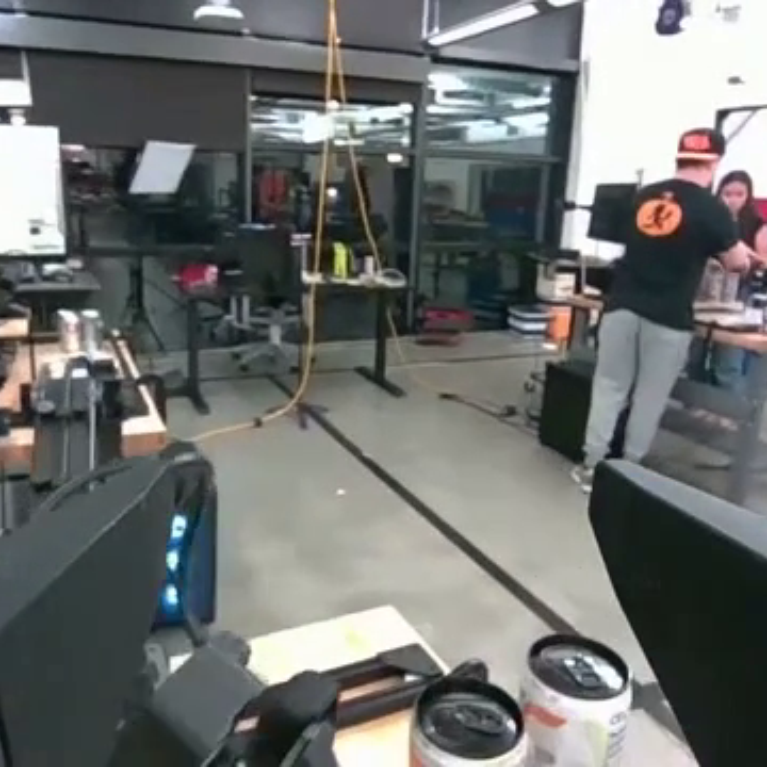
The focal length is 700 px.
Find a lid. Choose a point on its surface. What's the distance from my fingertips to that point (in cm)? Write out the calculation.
Where the fingertips would meet: pixel (400, 496), depth ≈ 10.9 cm
Lid: pixel (576, 663), depth ≈ 38.0 cm
Forward = object depth - fingertip depth = 38.0 - 10.9 = 27.1 cm
Right of the fingertips ≈ 12.3 cm
Down from the fingertips ≈ 13.8 cm
Distance = √(forward² + right² + down²) = √(27.1² + 12.3² + 13.8²) = 32.8 cm
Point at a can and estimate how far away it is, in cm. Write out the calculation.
Location: (467, 714)
Edges: (414, 721), (523, 721)
Span in the image = 523 - 414 = 109 px
Actual span ≈ 5.4 cm
Depth = focal length · actual span / span in the image = 700 · 5.4 / 109 = 34.7 cm
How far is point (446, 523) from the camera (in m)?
3.033
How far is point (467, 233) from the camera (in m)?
5.657
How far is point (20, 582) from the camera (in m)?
0.067
